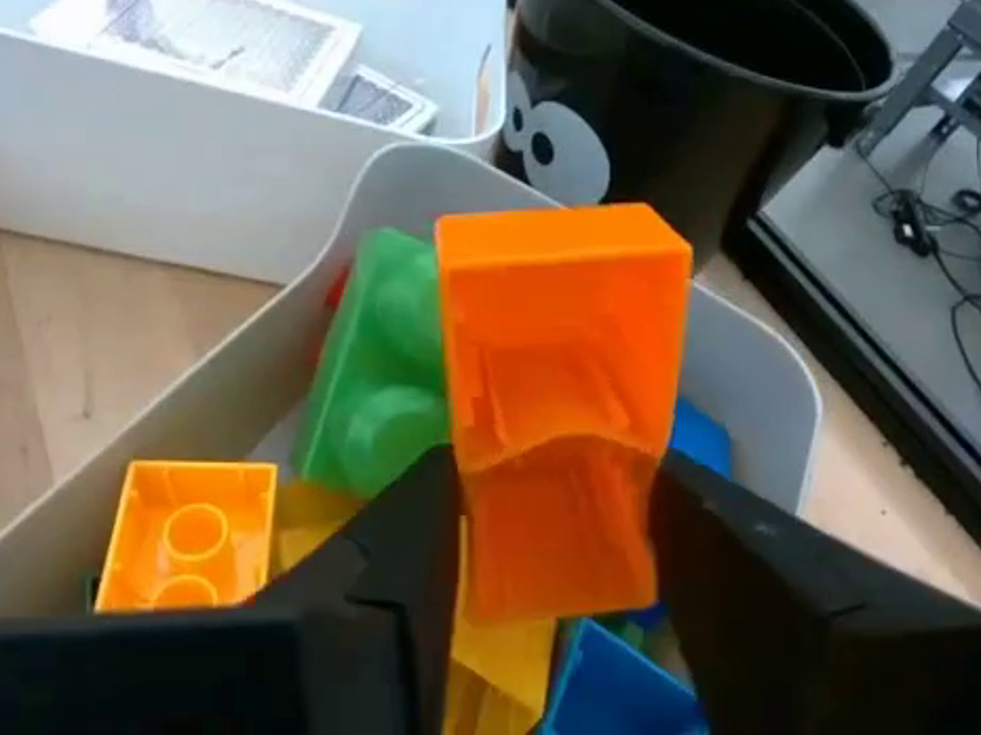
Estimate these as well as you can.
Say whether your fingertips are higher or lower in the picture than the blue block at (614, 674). Higher.
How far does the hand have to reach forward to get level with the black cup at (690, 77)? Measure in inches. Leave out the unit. 4.9
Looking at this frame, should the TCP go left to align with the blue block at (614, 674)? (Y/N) N.
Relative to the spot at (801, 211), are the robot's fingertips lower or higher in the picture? Lower.
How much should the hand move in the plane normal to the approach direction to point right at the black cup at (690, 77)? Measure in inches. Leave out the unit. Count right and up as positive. (1.9, 2.5)
